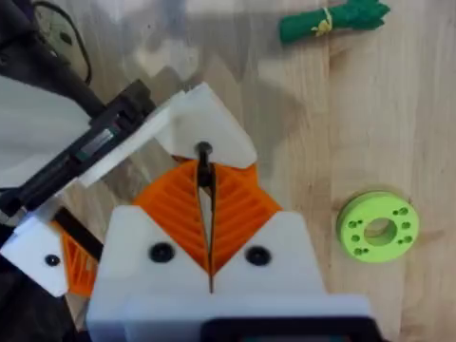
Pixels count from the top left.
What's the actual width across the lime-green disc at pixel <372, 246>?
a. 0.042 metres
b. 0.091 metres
b
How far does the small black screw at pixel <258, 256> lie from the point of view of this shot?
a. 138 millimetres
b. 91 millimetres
a
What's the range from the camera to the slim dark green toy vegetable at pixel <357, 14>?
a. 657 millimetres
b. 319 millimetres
b
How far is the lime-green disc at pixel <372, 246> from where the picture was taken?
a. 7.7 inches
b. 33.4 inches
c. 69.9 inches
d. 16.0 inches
d
